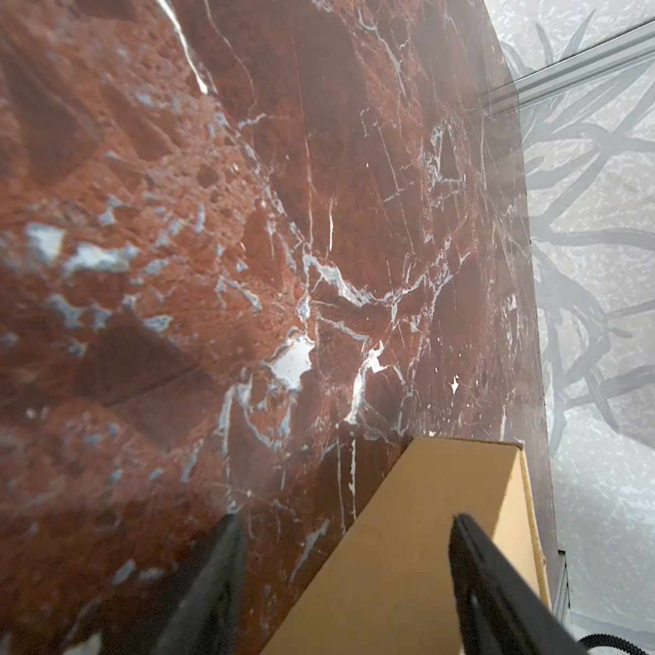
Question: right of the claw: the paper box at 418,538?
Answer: yep

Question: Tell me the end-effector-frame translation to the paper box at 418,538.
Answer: 2.6 cm right, 2.7 cm down and 1.9 cm forward

